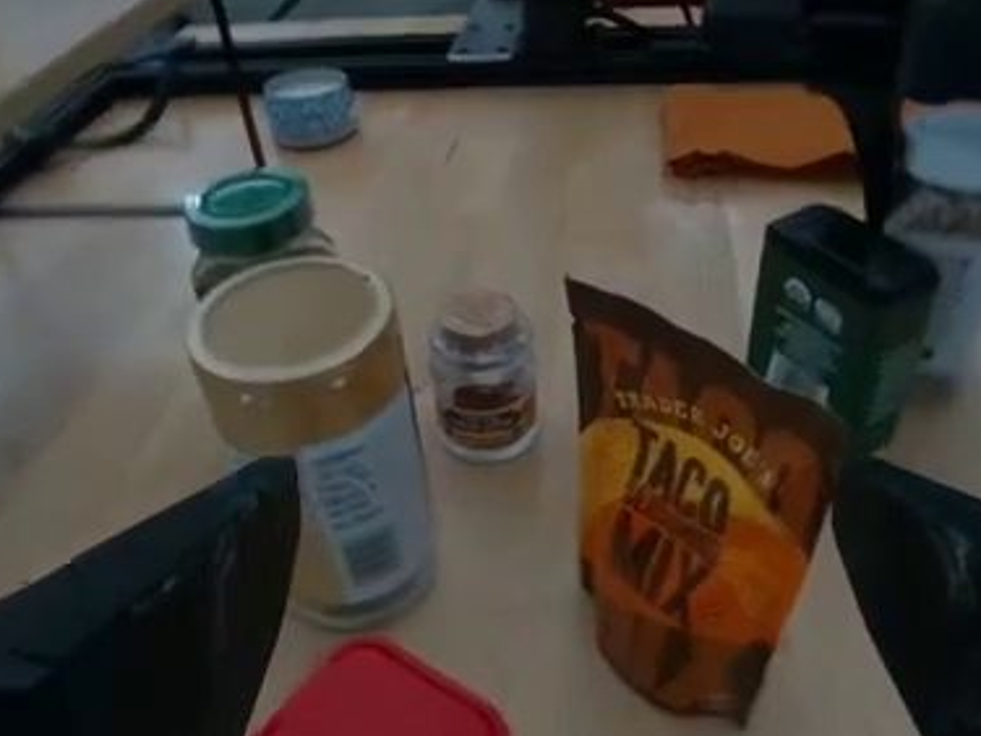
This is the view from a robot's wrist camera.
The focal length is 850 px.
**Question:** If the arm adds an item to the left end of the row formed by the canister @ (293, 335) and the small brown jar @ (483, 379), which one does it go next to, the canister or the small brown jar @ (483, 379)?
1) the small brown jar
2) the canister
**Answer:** 2

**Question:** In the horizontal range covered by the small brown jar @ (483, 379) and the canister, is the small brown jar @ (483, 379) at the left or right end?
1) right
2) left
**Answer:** 1

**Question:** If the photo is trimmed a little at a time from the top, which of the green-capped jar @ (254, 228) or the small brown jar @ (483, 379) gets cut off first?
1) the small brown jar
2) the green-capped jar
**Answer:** 2

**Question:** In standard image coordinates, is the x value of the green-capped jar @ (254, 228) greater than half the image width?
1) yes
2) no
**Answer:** 2

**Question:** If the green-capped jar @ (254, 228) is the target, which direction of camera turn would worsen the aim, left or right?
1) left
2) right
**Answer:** 2

